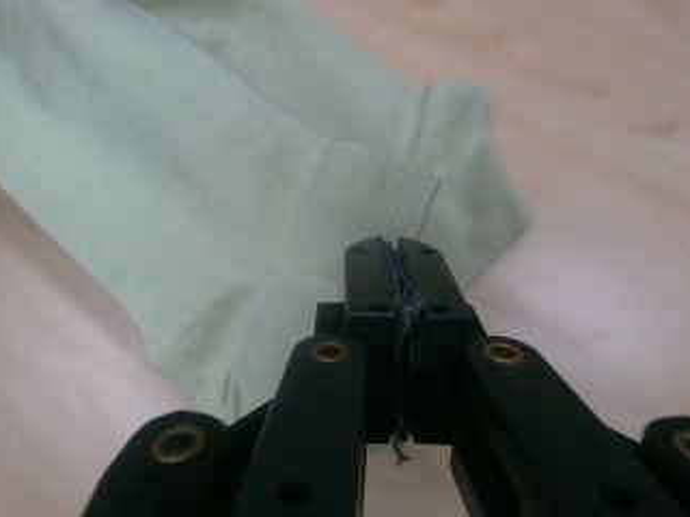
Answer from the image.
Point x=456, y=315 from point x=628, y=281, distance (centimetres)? 14.7 centimetres
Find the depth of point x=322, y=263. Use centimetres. 17.1 centimetres
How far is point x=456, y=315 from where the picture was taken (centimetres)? 7.7 centimetres
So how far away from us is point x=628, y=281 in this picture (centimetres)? 18.8 centimetres
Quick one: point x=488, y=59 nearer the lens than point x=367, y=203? no
